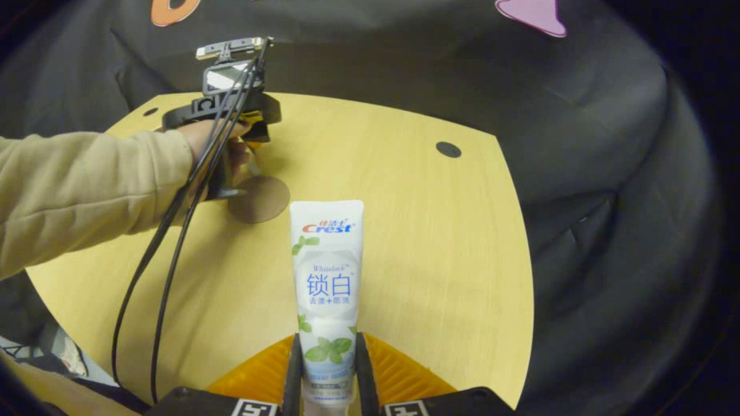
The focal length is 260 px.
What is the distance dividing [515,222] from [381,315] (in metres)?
0.283

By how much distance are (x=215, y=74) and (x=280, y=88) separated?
0.398m

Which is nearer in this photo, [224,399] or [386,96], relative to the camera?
[224,399]

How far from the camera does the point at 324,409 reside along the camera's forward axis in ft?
0.350

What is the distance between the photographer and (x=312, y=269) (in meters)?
0.112

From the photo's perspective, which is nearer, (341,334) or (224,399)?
(224,399)

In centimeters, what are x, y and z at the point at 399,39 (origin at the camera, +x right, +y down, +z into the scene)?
(7.6, -38.6, 41.0)

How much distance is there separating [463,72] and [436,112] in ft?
0.426

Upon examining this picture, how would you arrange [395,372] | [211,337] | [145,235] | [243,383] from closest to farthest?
[243,383]
[395,372]
[211,337]
[145,235]

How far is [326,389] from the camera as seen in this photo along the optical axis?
0.107 metres

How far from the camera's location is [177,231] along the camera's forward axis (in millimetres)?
301

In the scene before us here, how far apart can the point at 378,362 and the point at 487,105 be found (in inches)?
22.20

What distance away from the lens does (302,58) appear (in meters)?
0.489

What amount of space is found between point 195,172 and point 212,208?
180mm

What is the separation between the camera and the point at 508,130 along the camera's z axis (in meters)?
0.501

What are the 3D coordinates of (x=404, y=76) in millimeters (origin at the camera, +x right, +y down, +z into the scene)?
(84, -321, 481)

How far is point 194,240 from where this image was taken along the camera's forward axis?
297 millimetres

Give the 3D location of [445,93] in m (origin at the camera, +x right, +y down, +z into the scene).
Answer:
(0.170, -0.281, 0.487)

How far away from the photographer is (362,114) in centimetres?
53.5

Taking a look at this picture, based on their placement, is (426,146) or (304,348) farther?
(426,146)

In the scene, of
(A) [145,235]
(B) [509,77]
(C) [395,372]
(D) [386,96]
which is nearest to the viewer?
(C) [395,372]

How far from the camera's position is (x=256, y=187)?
0.371m

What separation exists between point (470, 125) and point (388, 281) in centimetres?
44.9
